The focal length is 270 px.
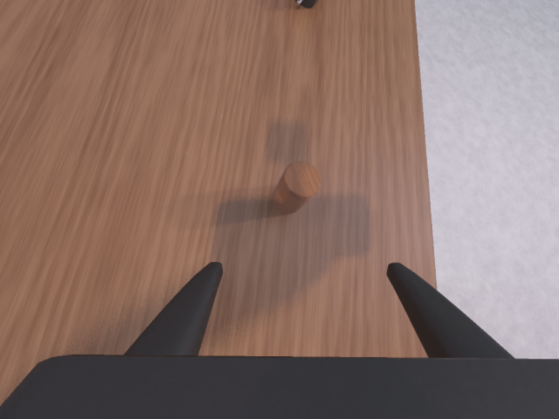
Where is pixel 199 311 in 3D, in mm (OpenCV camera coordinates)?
(-28, 36, 96)

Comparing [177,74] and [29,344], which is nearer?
[29,344]

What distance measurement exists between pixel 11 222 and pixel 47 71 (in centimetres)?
14.8

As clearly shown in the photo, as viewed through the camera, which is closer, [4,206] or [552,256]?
[4,206]

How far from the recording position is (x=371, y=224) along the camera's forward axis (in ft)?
0.929

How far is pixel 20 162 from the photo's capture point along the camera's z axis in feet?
0.746

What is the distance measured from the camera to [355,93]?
33.2 cm

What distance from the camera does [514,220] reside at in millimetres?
1386

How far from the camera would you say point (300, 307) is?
0.796 ft

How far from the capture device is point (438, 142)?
4.687 ft

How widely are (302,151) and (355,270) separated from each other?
135 millimetres

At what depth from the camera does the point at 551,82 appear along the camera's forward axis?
71.42 inches

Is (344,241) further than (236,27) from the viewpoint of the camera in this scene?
No

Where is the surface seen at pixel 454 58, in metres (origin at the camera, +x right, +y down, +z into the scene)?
(1.084, -0.938, 1.666)

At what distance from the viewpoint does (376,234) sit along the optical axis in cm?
28.1

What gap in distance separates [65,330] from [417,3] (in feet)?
7.728

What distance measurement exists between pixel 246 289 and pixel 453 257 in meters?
1.311
